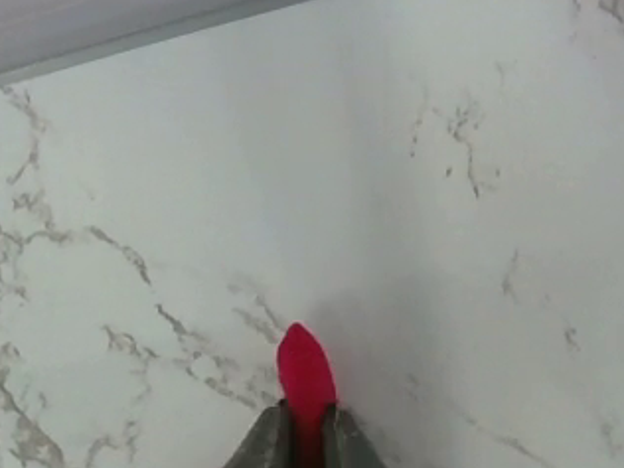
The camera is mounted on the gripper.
Under 0.3 m from the camera, the spot at (232, 168)?
Answer: Yes.
Tell me the distance from the camera to the spot at (470, 281). A rough figure will do.
Answer: 0.15 m.
What's the range from the camera to the spot at (156, 378)? A rough figure will do.
Answer: 0.16 m.
Estimate the camera's range to the spot at (591, 311). A rough figure will do.
Answer: 0.15 m.
How far is the spot at (591, 311) located from the spot at (241, 85)? A rough figure will do.
Answer: 0.08 m.
Length of the straight line joining the spot at (232, 168) and the spot at (504, 423)? A rough figure will do.
Answer: 0.07 m.
I want to know how far the spot at (470, 281) is from the spot at (198, 259). A rough figure will do.
Answer: 0.06 m.
How far into the scene is the spot at (241, 85), counting from the camera? A rough figure will do.
Answer: 0.16 m.
